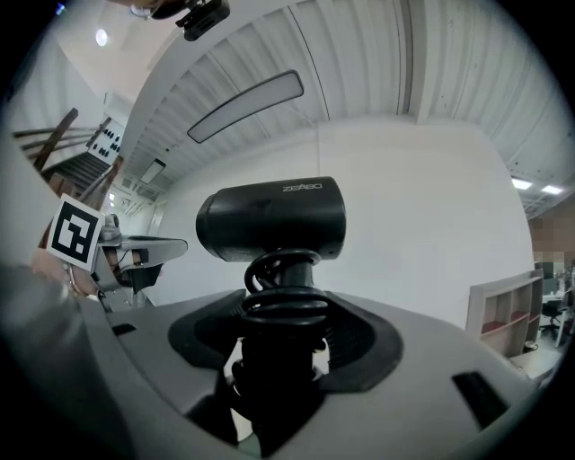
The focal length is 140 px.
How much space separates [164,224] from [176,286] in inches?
50.09

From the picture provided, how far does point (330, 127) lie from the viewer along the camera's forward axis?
1.12 m

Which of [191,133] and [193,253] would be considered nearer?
[191,133]

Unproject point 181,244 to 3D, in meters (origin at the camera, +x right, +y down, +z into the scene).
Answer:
(-0.161, 0.027, 0.176)

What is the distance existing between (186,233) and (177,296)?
76.4 centimetres

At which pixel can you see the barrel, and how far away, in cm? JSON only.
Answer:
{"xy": [270, 220], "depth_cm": 10.7}

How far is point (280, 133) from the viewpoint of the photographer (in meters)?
1.37

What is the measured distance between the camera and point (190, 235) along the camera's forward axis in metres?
1.41

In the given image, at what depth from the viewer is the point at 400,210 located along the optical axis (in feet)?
2.26

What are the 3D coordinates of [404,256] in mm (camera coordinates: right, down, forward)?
(651, 162, 611)

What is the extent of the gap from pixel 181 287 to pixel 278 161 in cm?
169.5

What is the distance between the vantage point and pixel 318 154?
1.06 m

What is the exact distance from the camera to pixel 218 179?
1537 mm

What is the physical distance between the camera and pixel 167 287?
1.34 m

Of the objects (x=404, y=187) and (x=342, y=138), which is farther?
(x=342, y=138)

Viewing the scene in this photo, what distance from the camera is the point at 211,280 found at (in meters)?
1.07

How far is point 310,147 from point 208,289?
1.57m

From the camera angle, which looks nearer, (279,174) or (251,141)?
(279,174)
